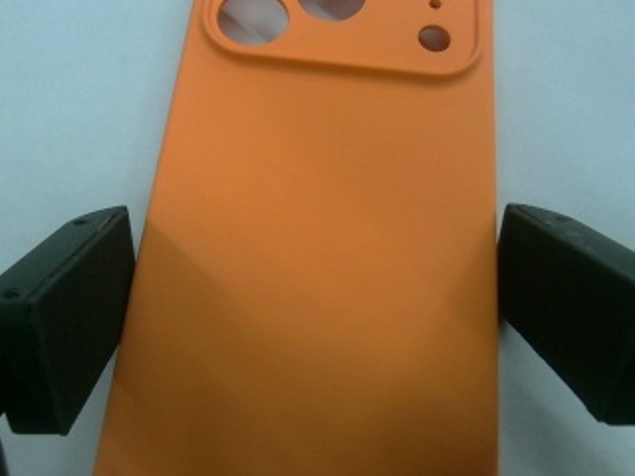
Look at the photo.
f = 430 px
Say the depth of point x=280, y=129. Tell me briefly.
Its depth is about 8.9 cm.
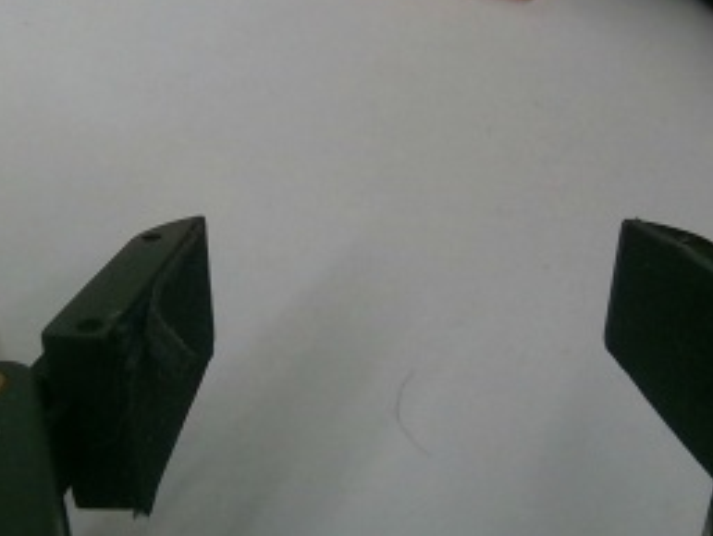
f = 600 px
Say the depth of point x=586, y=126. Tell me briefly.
Its depth is about 24.2 cm.
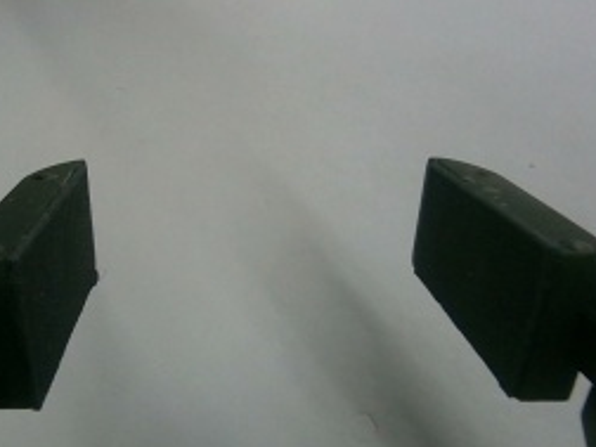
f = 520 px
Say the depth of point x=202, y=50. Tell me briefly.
Its depth is about 20.7 cm.
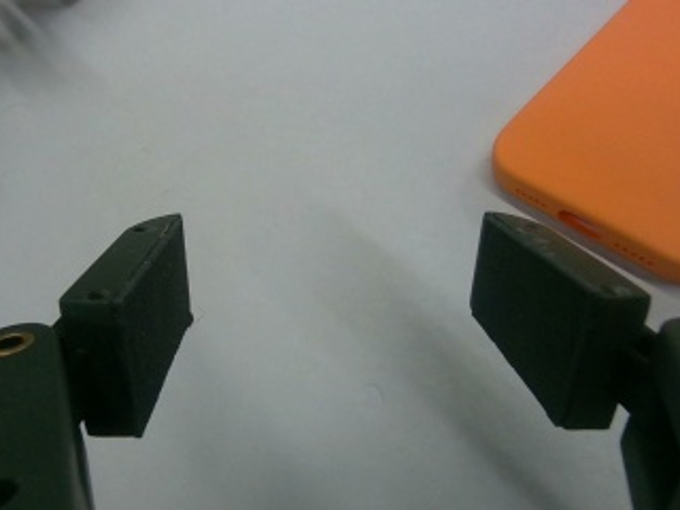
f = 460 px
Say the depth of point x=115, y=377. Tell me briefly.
Its depth is about 6.9 cm.
